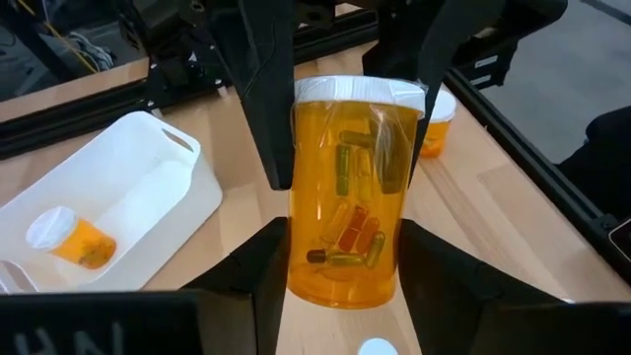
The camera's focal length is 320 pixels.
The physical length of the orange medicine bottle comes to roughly 0.068 metres.
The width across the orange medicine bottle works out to 0.035 metres.
